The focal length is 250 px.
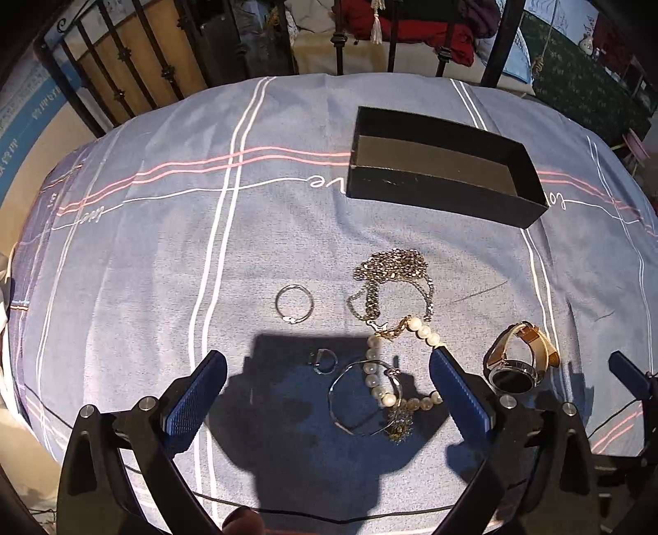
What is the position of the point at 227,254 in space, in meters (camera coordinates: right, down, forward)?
(-0.086, -0.020, 0.204)

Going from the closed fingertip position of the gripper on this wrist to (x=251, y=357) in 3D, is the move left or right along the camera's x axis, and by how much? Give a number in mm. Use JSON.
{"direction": "left", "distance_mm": 56}

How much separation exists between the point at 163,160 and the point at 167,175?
35mm

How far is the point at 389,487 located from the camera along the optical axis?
13.1cm

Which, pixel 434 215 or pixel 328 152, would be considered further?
pixel 328 152

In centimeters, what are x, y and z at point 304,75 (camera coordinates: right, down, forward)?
(-3.8, -31.9, 30.5)

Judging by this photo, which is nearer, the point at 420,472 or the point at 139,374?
the point at 420,472

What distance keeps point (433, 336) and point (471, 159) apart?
0.209 meters

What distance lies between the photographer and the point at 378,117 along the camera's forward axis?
220 mm

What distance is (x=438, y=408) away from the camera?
15.3 cm

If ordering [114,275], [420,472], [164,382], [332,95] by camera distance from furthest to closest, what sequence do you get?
[332,95]
[114,275]
[164,382]
[420,472]

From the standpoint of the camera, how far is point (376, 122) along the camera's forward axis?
226 mm

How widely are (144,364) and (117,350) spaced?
0.131 feet

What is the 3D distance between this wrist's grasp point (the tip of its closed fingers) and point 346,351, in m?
0.050

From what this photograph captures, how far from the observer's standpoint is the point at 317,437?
151mm

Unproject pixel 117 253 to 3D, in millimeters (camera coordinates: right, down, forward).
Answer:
(-235, -26, 208)

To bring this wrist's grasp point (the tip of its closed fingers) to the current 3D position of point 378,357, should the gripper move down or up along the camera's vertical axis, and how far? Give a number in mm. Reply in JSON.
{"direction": "down", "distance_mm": 22}

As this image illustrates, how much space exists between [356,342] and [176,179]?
0.256 meters

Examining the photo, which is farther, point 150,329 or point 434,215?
point 434,215

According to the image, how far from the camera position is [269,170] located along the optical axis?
0.231 m

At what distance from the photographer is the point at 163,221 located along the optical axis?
217mm

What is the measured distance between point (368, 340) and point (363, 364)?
18 mm

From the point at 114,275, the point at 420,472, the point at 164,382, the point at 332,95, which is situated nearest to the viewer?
the point at 420,472

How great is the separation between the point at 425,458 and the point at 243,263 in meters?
0.210

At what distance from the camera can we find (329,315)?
185mm

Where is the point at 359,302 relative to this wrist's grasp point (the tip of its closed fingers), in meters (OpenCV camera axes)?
(0.023, -0.016, 0.058)

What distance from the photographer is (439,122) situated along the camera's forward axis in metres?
0.207
